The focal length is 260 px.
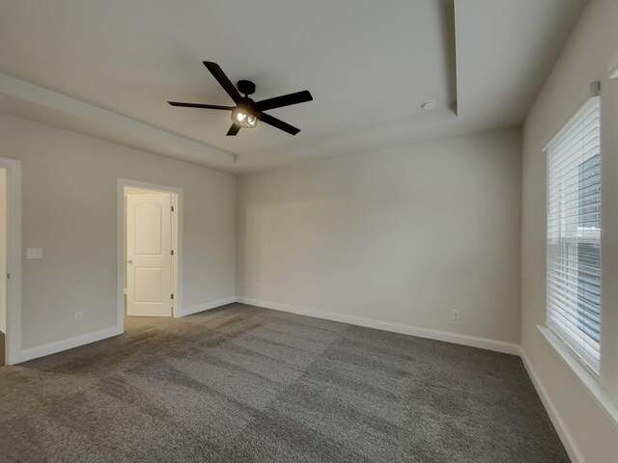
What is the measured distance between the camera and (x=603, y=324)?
1.25m

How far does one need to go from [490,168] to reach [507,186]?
0.28m

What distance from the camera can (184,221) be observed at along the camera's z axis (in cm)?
426

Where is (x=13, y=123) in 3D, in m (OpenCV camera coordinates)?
(-3.01, -1.10, 2.63)

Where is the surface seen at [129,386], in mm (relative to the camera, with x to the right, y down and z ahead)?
(-1567, 1355, 2256)

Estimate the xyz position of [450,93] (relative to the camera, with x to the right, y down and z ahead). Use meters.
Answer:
(1.35, -1.33, 2.47)

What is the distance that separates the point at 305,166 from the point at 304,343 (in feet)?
8.91

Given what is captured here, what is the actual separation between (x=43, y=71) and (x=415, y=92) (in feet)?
10.6

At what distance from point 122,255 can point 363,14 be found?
150 inches

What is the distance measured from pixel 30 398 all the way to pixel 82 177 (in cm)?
232

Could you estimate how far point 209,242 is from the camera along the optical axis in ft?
15.3

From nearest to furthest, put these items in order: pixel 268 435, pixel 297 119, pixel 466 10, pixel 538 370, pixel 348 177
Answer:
pixel 466 10 → pixel 268 435 → pixel 538 370 → pixel 297 119 → pixel 348 177

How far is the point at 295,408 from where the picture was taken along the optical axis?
2.00m

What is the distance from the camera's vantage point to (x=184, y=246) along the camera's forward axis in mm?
4258

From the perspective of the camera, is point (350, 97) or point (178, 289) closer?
point (350, 97)

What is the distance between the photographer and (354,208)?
3855mm

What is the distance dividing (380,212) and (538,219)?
1.71 metres

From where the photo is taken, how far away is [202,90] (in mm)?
2398

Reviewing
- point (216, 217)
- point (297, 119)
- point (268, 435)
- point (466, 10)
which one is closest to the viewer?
point (466, 10)

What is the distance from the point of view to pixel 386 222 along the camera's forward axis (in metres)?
3.61

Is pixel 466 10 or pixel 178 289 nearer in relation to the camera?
pixel 466 10

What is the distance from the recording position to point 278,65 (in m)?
2.07

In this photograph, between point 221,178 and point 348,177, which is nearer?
point 348,177
